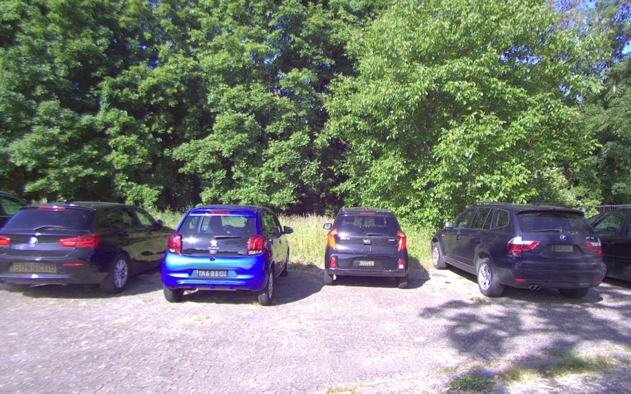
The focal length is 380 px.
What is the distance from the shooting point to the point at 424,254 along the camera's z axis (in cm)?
1021

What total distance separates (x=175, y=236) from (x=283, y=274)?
275 centimetres

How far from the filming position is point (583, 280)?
598 centimetres

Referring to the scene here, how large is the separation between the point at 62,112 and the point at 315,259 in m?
14.7

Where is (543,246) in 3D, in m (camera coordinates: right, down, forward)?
(3.51, 0.74, 5.72)

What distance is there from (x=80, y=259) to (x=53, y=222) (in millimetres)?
640

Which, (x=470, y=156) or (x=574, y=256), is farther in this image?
(x=470, y=156)

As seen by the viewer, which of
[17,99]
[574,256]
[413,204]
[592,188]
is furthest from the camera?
[592,188]

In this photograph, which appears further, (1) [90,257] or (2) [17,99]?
(2) [17,99]

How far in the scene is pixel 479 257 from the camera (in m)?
6.97

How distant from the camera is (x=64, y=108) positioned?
17798 mm

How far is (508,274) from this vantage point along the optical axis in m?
6.19

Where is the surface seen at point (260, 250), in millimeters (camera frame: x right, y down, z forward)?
(-802, 748, 5527)

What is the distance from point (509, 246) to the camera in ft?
20.3

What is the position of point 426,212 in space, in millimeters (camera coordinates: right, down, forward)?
(4467, 597, 15164)

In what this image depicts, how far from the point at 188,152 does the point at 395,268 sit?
634 inches

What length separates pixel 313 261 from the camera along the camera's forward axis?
9224 millimetres

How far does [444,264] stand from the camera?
9618 millimetres

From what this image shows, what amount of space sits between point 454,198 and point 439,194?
1.33m

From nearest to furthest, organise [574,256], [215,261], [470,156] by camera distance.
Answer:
[215,261], [574,256], [470,156]

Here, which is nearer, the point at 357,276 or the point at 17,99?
the point at 357,276

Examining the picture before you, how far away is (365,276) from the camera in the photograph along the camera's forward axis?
756cm

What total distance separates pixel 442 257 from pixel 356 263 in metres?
3.33
